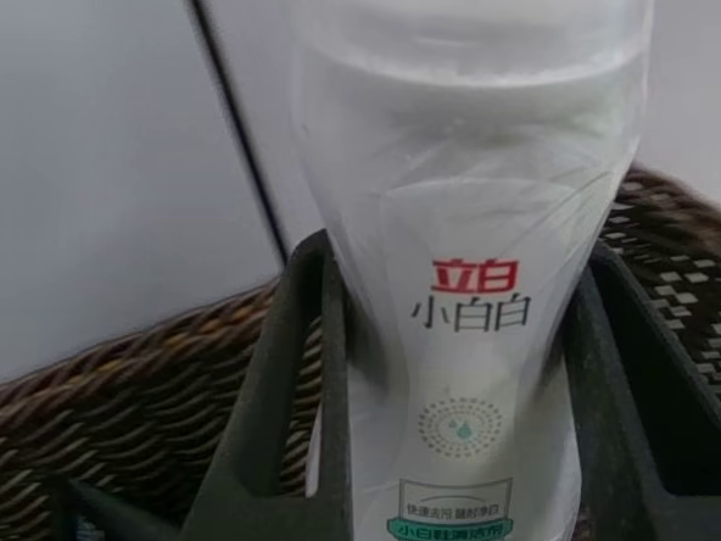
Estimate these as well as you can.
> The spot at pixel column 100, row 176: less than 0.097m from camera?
no
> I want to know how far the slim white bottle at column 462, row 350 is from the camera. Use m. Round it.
about 0.10m
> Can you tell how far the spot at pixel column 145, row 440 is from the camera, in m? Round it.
about 0.24m
